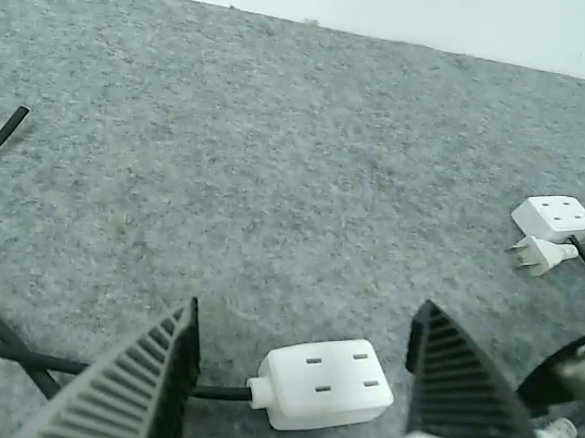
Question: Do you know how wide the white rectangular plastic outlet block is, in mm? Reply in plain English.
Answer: That'd be about 32 millimeters.

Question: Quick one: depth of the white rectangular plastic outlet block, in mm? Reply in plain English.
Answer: 192 millimeters, roughly.

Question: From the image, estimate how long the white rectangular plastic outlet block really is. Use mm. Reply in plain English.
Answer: It's 54 millimeters long.

